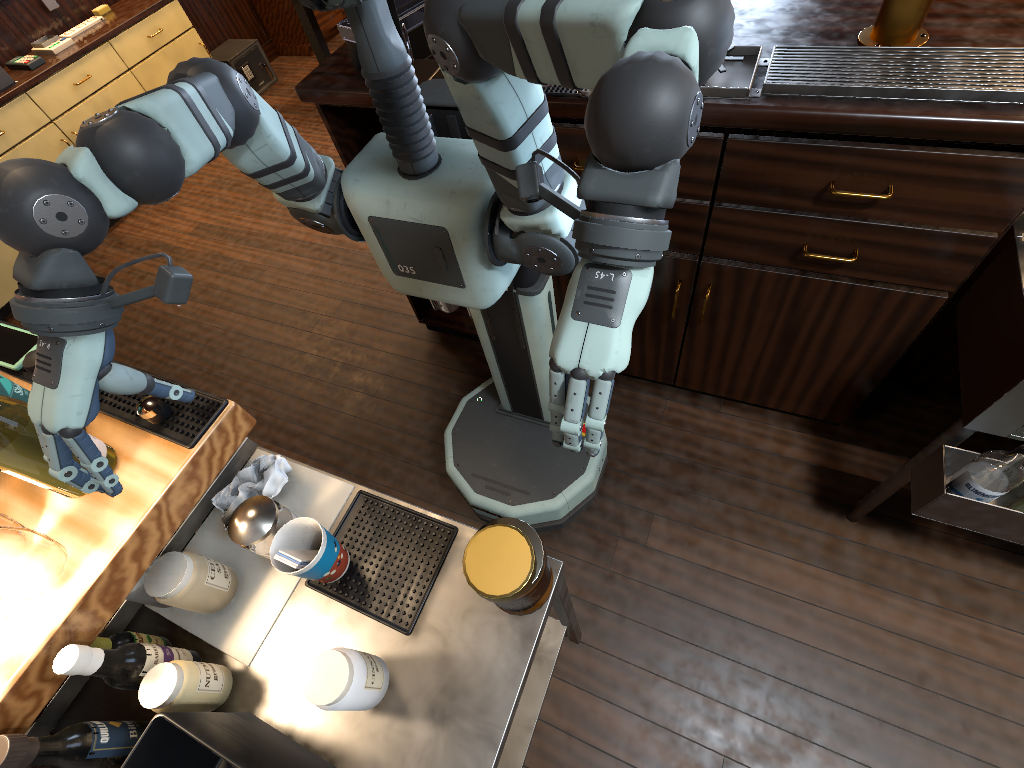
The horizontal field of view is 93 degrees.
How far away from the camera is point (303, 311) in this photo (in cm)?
239.4

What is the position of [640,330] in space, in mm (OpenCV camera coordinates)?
(413, -172, 1567)

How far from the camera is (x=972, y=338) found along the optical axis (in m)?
1.021

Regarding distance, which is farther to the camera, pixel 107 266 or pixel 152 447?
pixel 107 266

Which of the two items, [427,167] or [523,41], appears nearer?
[523,41]

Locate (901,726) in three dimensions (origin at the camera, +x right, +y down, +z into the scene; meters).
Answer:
(0.963, 0.847, 1.206)

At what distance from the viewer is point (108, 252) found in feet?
9.733

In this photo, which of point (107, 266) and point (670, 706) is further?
point (107, 266)

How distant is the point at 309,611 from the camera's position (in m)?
0.758

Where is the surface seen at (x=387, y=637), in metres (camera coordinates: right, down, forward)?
(-0.184, 0.374, 0.719)

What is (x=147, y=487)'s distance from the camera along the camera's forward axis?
0.674m

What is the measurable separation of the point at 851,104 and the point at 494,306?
772 millimetres

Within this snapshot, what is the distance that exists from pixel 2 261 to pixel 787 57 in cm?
372.8

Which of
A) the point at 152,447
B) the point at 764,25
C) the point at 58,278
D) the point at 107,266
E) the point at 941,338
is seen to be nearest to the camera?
the point at 58,278

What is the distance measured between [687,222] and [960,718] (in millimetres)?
1388

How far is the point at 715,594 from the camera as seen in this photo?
4.693 ft

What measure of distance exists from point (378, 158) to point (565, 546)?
1.255m

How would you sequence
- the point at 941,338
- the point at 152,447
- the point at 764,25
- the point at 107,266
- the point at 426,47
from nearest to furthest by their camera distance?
the point at 152,447
the point at 764,25
the point at 426,47
the point at 941,338
the point at 107,266

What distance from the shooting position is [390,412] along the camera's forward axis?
6.485ft

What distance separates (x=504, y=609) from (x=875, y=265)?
108.4 centimetres

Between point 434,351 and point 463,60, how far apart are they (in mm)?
1708

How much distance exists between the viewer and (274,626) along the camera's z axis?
0.754 metres

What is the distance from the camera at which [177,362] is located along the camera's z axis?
2.335 meters
